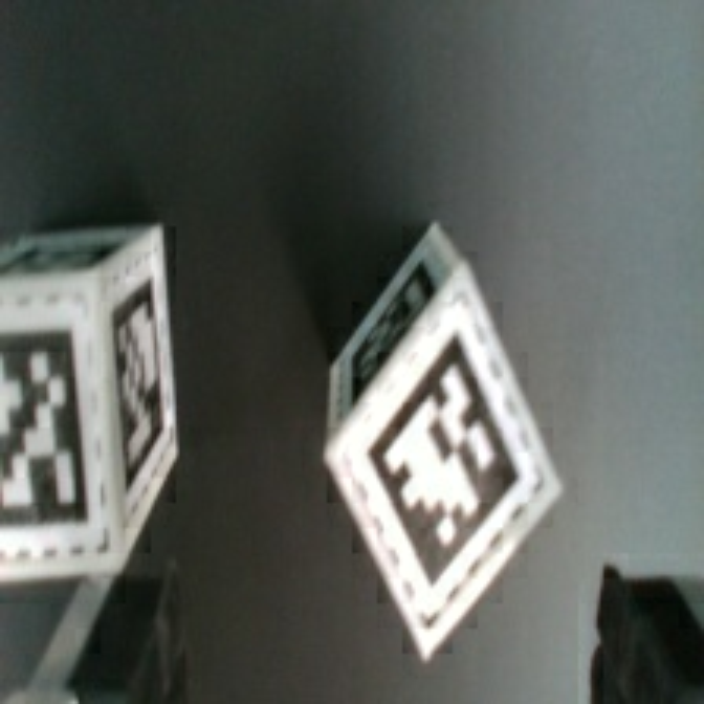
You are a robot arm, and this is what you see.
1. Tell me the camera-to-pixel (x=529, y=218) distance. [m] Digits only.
0.114
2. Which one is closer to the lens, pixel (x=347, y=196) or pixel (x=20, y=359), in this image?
pixel (x=20, y=359)
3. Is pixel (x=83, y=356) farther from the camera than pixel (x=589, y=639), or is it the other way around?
pixel (x=589, y=639)
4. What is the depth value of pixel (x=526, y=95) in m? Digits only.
0.110
